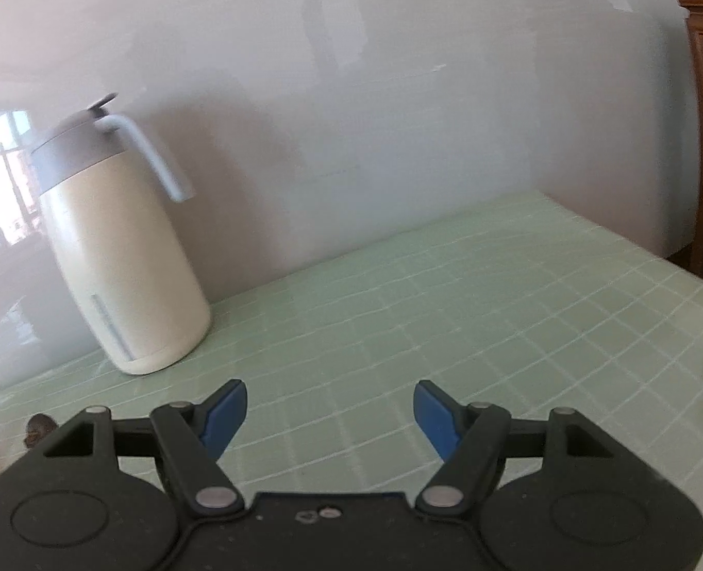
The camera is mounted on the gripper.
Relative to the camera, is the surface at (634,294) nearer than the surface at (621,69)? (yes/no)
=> yes
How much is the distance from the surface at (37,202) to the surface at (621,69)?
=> 96.2cm
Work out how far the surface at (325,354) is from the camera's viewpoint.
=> 32.3cm
